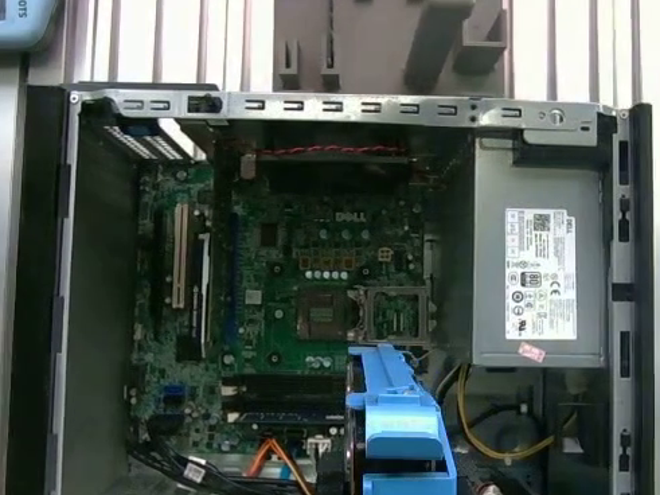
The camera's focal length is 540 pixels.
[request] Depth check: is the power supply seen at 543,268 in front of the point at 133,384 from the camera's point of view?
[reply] Yes.
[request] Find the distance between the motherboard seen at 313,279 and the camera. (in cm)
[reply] 45.3 centimeters.
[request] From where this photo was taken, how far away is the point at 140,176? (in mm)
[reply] 464 millimeters.
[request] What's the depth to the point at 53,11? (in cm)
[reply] 47.9 centimeters.
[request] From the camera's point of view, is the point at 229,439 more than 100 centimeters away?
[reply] No.
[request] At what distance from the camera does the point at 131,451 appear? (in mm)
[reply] 401 millimeters.
